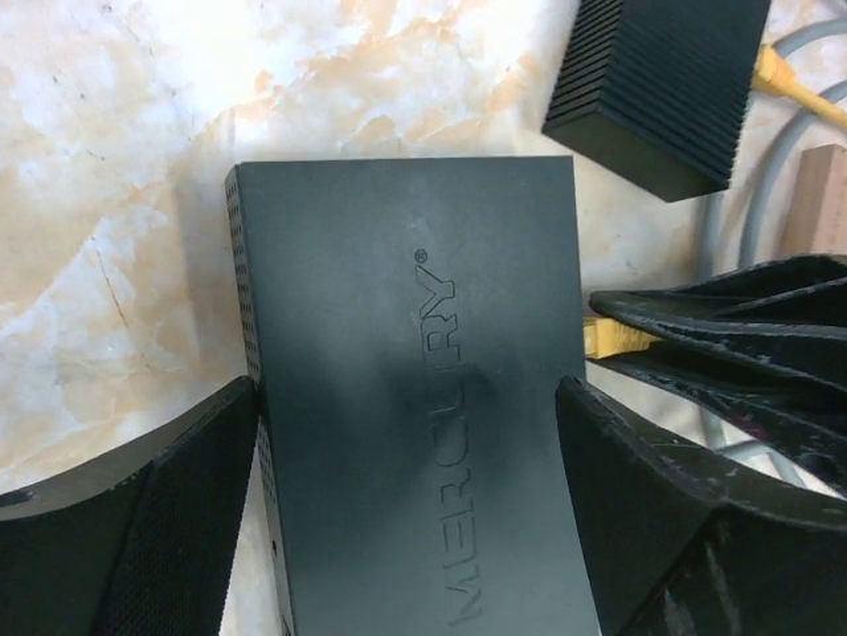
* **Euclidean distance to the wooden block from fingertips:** 23 cm
